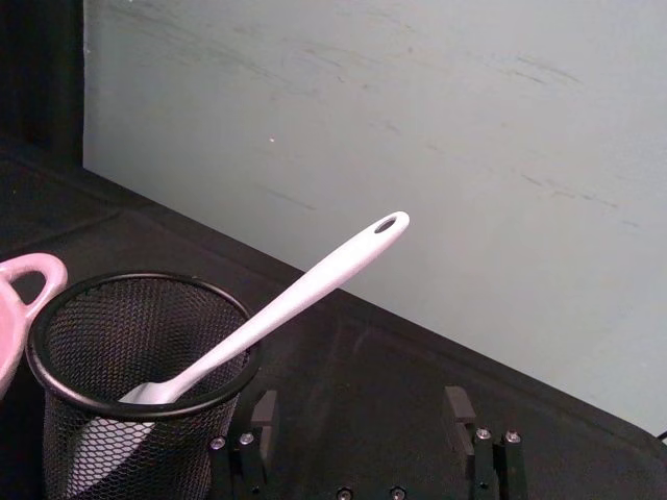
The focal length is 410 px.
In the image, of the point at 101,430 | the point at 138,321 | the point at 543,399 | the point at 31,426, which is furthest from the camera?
the point at 543,399

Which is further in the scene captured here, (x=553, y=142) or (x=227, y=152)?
(x=227, y=152)

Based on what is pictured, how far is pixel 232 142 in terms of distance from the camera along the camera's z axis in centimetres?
75.8

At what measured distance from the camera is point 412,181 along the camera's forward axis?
0.69 m

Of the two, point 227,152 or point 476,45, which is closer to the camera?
point 476,45

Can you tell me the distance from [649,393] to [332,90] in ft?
2.43

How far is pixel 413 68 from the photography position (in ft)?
2.04

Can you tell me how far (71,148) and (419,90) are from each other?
0.69 meters

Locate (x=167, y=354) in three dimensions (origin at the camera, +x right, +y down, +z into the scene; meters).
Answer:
(-0.088, 0.055, 0.218)

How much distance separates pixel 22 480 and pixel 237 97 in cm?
64.8

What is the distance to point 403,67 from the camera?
0.63 meters

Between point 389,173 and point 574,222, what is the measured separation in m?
0.30

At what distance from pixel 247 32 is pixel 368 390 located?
0.62 metres

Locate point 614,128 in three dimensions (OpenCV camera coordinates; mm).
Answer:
(394, -171, 570)

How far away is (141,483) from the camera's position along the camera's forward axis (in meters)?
0.15

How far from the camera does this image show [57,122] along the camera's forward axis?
0.79 metres

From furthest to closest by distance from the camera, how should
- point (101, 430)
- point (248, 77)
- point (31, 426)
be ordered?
1. point (248, 77)
2. point (31, 426)
3. point (101, 430)

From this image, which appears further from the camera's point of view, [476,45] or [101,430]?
[476,45]

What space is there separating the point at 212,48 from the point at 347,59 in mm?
246

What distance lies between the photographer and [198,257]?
40.6cm

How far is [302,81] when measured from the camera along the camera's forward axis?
681 millimetres

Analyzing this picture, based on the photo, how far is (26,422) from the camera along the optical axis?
0.758 feet

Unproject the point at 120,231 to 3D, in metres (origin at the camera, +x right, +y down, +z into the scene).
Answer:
(-0.210, -0.019, 0.404)
